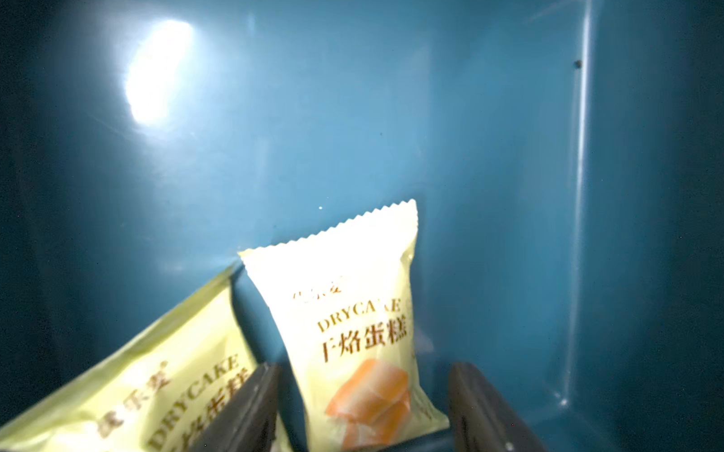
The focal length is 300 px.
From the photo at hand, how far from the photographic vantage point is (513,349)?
14.0cm

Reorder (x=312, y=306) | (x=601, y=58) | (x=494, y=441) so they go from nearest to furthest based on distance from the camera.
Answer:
(x=494, y=441)
(x=312, y=306)
(x=601, y=58)

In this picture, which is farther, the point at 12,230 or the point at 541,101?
the point at 541,101

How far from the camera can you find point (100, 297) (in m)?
0.091

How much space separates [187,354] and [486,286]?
11.1cm

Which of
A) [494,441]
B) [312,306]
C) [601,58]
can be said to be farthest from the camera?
[601,58]

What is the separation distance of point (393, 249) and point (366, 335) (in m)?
0.027

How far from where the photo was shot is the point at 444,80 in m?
0.111

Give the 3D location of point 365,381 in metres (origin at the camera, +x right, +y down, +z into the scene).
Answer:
(0.001, 0.047, 0.100)

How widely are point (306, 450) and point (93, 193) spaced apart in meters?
0.108

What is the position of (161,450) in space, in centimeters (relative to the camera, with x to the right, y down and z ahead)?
(-4.9, 5.1, 7.5)

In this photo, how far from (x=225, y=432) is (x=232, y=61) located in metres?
0.094

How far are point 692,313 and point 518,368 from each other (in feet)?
0.211

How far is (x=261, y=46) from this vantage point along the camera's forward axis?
92mm

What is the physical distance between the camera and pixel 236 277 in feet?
0.328

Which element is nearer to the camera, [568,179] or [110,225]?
[110,225]

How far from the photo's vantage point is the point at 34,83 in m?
0.078

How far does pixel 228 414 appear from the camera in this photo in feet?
0.250

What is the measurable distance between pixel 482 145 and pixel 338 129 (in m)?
0.058

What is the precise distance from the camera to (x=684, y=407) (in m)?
0.105

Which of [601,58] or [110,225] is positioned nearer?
[110,225]

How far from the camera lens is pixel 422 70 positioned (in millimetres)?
108

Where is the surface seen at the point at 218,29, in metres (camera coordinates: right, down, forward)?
(-0.043, -0.056, 0.088)
